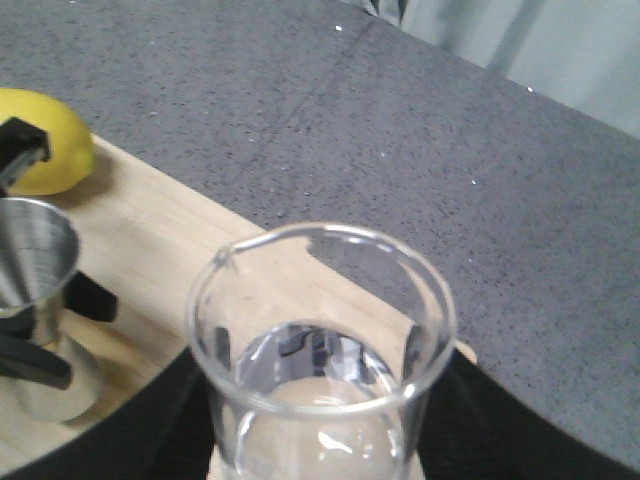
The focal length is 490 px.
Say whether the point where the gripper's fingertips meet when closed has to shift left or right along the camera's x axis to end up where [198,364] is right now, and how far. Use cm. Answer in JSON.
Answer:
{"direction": "left", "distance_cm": 2.5}

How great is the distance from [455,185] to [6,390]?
1.153ft

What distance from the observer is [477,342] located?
34.7cm

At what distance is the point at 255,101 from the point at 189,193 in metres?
0.131

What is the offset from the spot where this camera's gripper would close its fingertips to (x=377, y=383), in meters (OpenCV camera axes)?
(0.014, 0.011, 0.018)

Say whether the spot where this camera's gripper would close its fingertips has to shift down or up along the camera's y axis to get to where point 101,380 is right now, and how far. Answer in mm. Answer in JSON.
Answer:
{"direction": "down", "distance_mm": 51}

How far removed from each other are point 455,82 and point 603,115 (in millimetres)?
158

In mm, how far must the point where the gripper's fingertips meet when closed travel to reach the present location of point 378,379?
26

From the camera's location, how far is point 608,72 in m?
0.483

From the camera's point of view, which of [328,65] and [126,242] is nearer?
[126,242]

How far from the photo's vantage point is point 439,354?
0.099 m

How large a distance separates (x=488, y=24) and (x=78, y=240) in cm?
48.5

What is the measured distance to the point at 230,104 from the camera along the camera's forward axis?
0.433 meters

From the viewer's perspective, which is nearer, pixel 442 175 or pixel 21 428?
pixel 21 428

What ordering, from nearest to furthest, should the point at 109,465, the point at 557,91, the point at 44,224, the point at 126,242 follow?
the point at 109,465, the point at 44,224, the point at 126,242, the point at 557,91

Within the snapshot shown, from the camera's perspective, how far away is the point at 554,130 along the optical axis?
495 mm

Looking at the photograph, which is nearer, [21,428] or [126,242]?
[21,428]

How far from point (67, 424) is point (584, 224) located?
16.31 inches

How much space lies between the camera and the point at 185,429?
8.2 centimetres

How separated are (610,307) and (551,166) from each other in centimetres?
14.4

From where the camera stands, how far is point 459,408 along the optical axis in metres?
0.083

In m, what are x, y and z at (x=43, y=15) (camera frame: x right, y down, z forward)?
(-0.255, -0.195, 0.448)

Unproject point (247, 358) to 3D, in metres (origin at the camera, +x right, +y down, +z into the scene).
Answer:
(-0.018, 0.031, 0.118)

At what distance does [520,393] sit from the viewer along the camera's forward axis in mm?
332

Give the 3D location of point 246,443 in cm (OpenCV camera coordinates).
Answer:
(-1.6, 4.5, 10.4)

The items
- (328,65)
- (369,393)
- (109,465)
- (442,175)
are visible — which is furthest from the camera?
(328,65)

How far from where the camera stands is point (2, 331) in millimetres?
174
